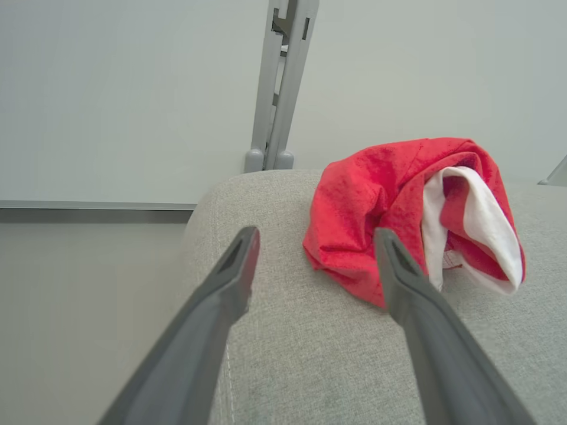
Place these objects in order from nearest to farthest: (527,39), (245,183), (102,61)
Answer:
1. (245,183)
2. (102,61)
3. (527,39)

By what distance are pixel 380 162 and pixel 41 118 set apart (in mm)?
589

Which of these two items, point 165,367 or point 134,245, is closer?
point 165,367

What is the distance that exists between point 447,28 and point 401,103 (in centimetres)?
16.4

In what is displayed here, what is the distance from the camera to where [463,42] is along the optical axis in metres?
0.567

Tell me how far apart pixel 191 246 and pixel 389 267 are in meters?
0.269

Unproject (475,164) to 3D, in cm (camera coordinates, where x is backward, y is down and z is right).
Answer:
(-19.8, -3.5, 13.9)

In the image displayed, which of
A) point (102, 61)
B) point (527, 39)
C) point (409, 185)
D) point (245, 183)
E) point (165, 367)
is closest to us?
point (165, 367)

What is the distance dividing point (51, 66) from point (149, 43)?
0.523ft

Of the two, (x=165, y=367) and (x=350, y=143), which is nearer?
(x=165, y=367)

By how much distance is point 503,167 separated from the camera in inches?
32.90

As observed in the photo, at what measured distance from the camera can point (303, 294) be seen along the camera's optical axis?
0.232 m

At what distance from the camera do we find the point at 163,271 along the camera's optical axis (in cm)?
63.2

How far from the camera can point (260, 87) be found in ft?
1.839

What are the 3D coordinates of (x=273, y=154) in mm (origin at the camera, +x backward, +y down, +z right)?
(-657, -131, -22)

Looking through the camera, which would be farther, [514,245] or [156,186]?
[156,186]

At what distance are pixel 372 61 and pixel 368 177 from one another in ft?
1.461

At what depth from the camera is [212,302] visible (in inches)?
3.08

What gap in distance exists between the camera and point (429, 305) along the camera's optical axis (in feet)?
0.235

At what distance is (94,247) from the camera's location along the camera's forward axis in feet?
2.127

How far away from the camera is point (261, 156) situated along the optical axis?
642 mm

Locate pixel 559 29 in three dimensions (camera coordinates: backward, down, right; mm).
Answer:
(-577, -415, 620)

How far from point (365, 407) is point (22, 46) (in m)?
0.643
